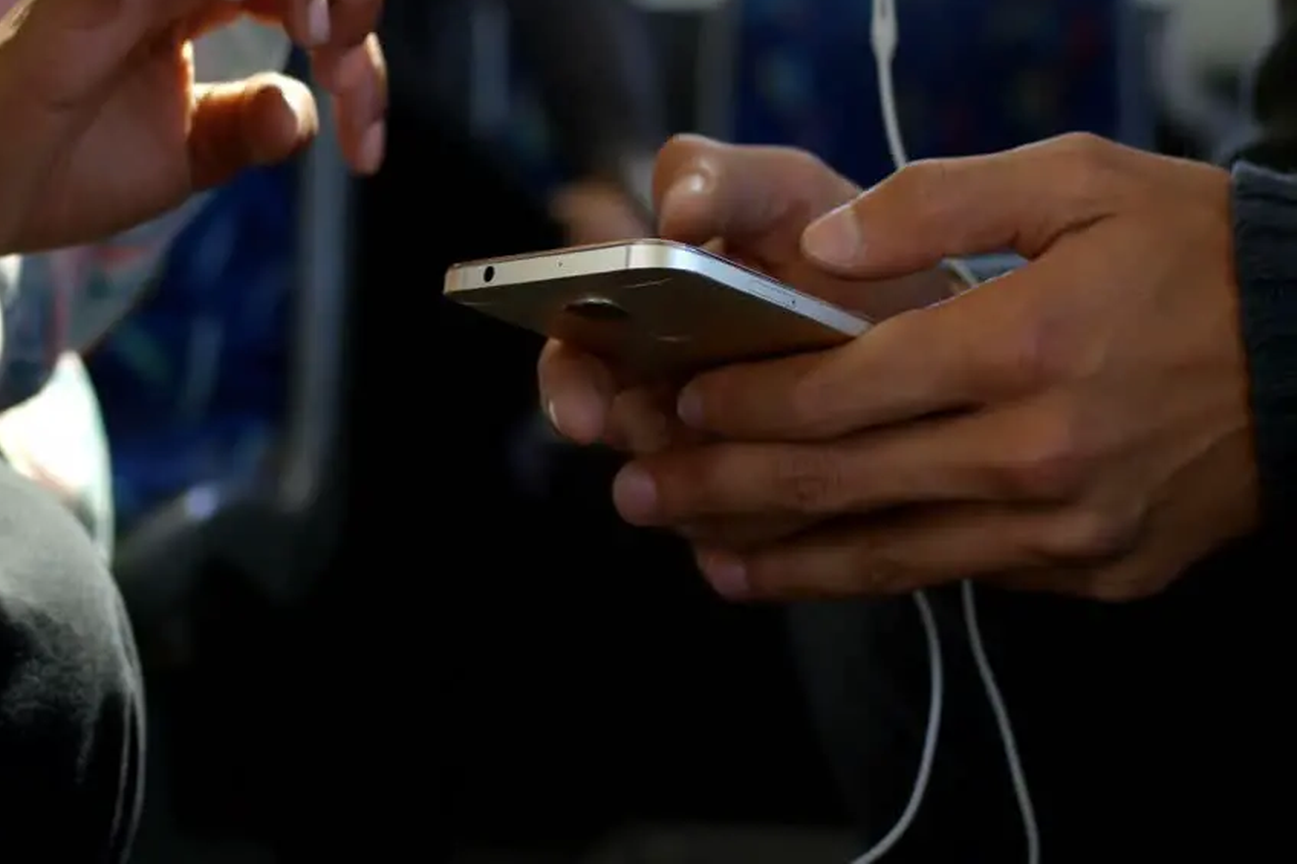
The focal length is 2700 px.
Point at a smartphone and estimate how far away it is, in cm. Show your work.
Pixel: (653, 305)
Edge pixels: (445, 280), (864, 328)
Apparent size = √((864 − 445)² + (328 − 280)²) = 422 px
Actual size ≈ 8.5 cm
Depth = focal length × actual size ÷ apparent size = 2700 × 8.5 ÷ 422 = 54.4 cm
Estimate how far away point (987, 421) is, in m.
0.565
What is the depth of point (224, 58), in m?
0.662
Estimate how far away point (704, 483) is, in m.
0.589
